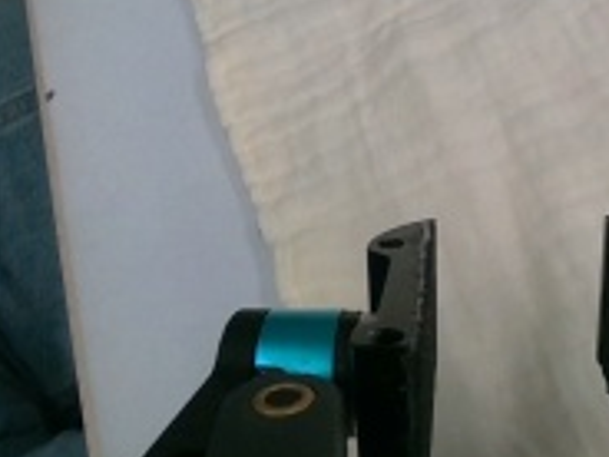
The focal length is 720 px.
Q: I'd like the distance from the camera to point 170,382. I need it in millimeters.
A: 153 millimetres
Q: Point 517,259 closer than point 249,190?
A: Yes
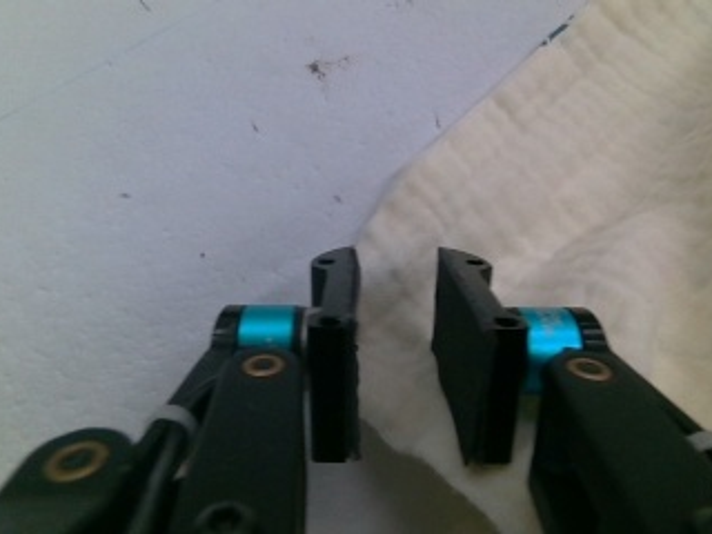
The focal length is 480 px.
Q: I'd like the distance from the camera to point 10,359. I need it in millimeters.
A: 107 millimetres
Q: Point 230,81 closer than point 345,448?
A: No
